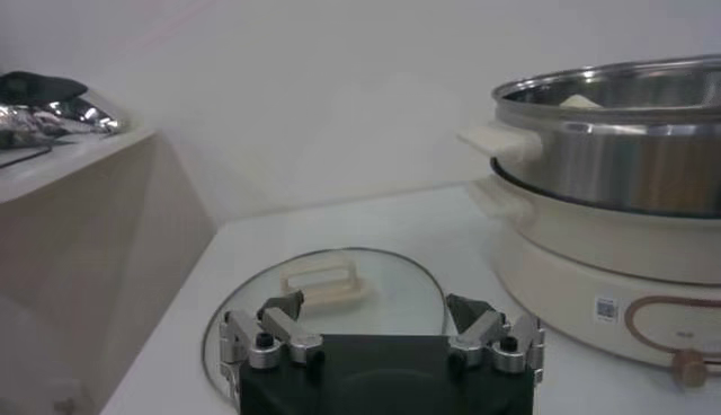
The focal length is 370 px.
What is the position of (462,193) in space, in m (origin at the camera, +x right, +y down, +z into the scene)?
(0.183, -0.028, 0.679)

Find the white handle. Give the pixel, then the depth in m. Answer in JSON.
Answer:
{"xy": [325, 281], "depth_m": 0.423}

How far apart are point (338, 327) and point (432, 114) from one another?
1.406 ft

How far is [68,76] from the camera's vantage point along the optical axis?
60.6cm

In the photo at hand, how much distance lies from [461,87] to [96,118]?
1.973 feet

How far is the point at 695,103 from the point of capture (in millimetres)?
411

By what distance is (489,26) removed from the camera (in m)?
0.619

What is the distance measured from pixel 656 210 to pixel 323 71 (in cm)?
52.0

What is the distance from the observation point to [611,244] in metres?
0.283

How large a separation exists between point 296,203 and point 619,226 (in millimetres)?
556

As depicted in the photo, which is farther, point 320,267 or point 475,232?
point 475,232

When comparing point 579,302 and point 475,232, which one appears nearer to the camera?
point 579,302

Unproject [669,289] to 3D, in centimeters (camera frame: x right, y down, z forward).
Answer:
(23.1, 6.0, 27.5)

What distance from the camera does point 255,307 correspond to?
0.456m

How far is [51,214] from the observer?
698 millimetres

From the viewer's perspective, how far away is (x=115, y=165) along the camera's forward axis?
671 millimetres

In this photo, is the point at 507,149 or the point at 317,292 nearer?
the point at 507,149

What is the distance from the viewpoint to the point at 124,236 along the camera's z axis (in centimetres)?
73.0
